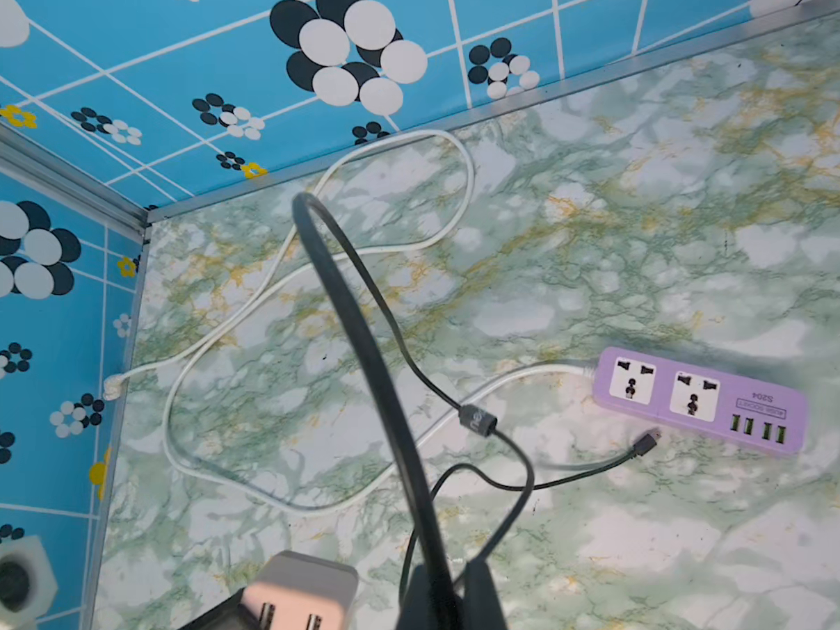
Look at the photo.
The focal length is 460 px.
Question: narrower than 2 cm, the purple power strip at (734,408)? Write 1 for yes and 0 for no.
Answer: 0

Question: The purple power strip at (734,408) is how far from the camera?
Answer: About 37.6 cm from the camera.

